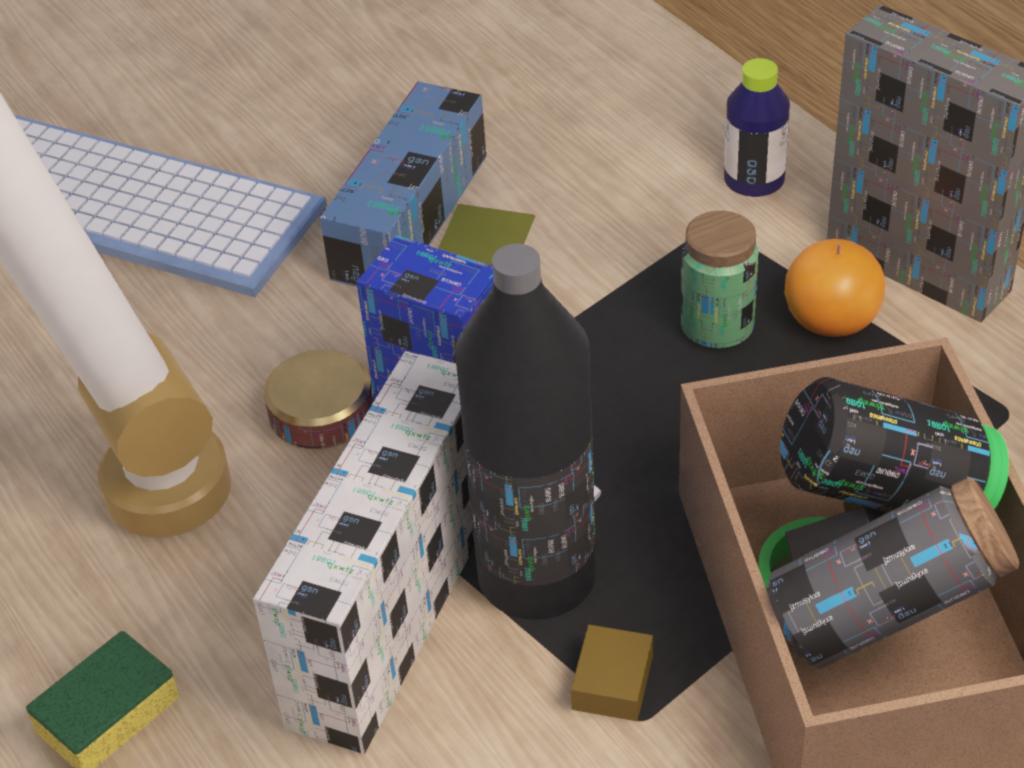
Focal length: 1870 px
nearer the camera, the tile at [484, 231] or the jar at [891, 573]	jar
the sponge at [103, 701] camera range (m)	1.3
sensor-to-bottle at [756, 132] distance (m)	1.6
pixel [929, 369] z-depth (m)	1.4
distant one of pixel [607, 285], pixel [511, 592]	pixel [607, 285]
